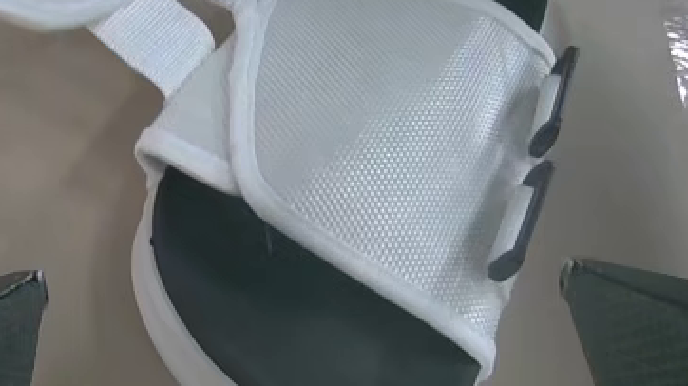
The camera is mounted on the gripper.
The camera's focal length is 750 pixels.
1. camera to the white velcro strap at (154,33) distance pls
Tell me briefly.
6.7 in.
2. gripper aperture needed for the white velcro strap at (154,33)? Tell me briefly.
0.8 in wide.
